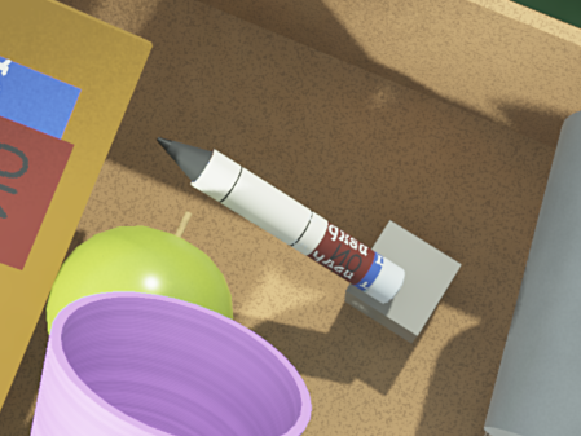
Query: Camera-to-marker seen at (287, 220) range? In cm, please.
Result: roughly 44.1 centimetres
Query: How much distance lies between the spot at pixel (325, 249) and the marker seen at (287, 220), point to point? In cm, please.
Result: roughly 1.9 centimetres
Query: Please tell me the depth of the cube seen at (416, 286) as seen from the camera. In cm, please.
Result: roughly 46.9 centimetres
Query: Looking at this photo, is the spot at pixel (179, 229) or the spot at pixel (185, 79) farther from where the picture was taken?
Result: the spot at pixel (185, 79)
